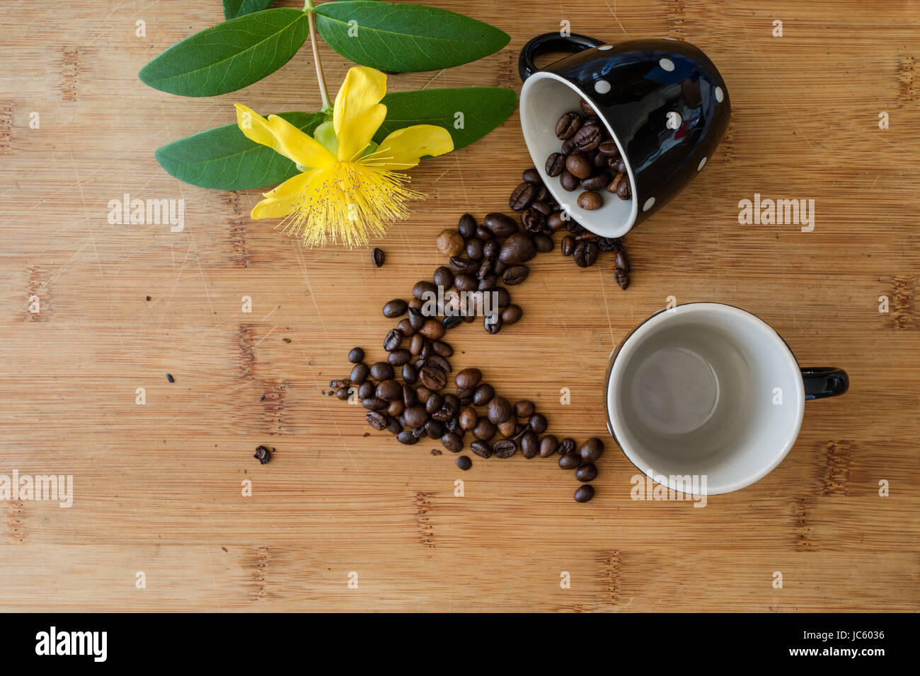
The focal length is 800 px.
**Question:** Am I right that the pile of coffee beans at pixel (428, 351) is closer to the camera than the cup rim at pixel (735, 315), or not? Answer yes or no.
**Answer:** no

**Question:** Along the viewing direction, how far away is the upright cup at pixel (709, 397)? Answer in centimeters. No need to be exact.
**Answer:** 35 cm

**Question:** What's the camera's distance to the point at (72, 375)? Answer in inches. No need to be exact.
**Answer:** 15 in

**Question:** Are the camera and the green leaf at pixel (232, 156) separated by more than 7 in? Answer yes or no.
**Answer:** yes

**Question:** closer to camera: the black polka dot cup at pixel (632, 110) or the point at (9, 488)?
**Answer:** the black polka dot cup at pixel (632, 110)

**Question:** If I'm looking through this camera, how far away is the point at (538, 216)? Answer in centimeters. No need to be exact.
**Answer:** 36 cm

